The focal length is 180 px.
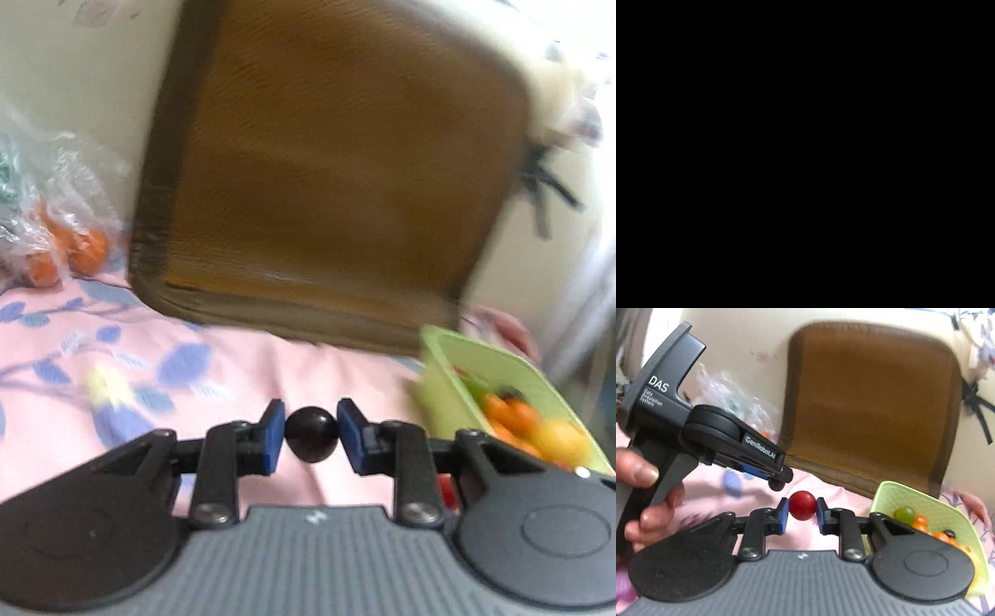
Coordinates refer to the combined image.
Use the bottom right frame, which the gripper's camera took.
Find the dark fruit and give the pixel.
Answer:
[776, 485]

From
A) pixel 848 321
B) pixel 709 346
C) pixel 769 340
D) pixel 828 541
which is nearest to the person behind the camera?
pixel 828 541

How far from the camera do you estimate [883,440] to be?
321 millimetres

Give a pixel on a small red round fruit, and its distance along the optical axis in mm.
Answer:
[803,505], 133 mm

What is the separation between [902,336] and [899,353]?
4.1 centimetres

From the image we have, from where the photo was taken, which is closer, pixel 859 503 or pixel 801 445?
pixel 859 503

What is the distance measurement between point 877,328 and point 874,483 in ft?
1.025

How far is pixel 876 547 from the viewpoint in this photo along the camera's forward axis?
70 mm

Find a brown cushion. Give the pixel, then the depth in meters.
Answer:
[872,408], 0.311 meters

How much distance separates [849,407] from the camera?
331 millimetres

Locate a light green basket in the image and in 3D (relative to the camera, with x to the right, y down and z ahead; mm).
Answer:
(947, 517), at (226, 88, 194)

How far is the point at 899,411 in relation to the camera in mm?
291

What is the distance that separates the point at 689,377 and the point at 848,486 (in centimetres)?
66.7

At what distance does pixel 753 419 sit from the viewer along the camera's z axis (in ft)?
1.308

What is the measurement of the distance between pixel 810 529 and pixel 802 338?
0.370 m

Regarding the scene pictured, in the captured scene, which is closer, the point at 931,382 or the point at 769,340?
the point at 931,382

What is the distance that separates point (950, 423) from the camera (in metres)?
0.250

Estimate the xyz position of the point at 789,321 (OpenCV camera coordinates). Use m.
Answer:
(-0.032, -0.333, 0.325)

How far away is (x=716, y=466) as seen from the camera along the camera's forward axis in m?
0.269

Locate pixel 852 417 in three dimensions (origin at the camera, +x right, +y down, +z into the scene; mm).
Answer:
(99, -85, 334)

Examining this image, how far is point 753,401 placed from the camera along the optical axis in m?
0.404
